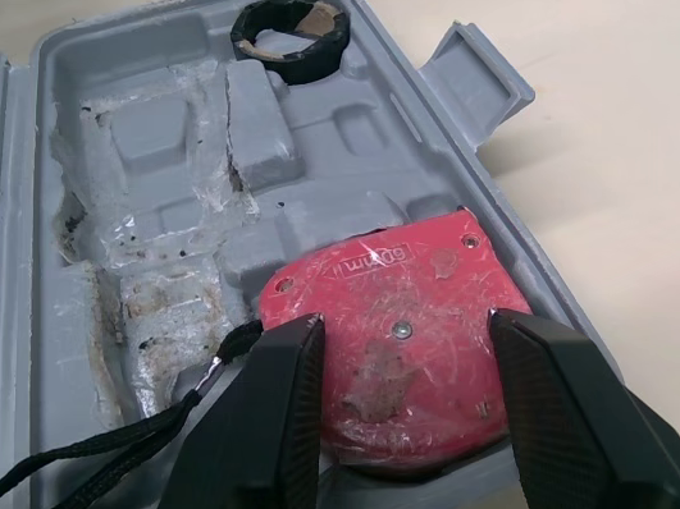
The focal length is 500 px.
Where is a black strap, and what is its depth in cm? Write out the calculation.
Position in the image: (144, 438)
Edges: (65, 447), (88, 505)
Size in pixels = sqrt((88 - 65)^2 + (505 - 447)^2) = 62 px
Actual size: about 1.2 cm
Depth = focal length * actual size / size in pixels = 500 * 1.2 / 62 = 9.7 cm
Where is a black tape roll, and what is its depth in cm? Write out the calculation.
Position in the image: (300, 15)
Edges: (241, 13), (339, 57)
Size in pixels = sqrt((339 - 241)^2 + (57 - 13)^2) = 107 px
Actual size: about 4.3 cm
Depth = focal length * actual size / size in pixels = 500 * 4.3 / 107 = 20.1 cm
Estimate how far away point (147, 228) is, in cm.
16.2
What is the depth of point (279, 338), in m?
0.084
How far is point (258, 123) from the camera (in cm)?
16.7
